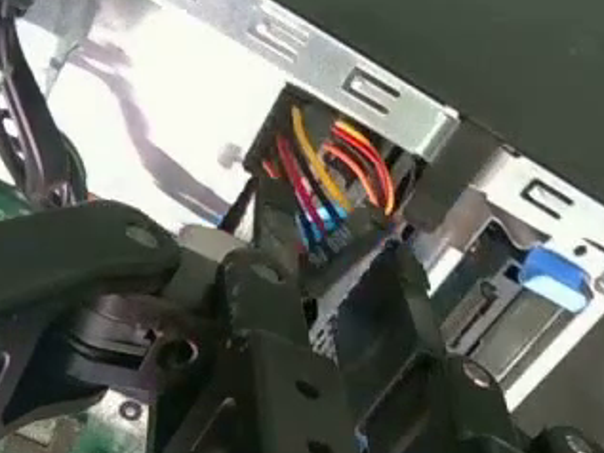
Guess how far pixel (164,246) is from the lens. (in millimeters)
115 millimeters
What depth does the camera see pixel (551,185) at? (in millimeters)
168 millimeters
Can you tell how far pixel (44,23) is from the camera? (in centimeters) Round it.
25 centimeters
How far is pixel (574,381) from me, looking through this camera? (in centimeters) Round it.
27 centimeters
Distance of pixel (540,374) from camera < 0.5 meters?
yes
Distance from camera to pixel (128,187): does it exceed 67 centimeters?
no
